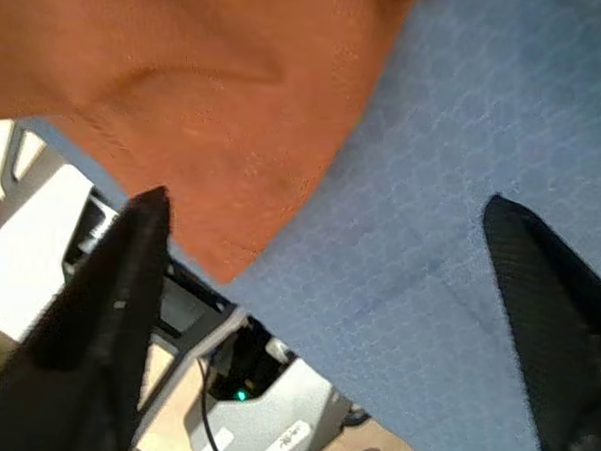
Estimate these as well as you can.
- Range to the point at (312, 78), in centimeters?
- 13.6 cm.
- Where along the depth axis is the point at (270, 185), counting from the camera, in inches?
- 6.4 in.
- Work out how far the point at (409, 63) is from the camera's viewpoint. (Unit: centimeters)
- 13.7 cm.
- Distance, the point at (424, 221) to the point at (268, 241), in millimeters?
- 51 mm.
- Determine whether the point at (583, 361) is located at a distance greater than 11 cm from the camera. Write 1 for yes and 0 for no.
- 0
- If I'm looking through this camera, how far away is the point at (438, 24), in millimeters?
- 131 mm.
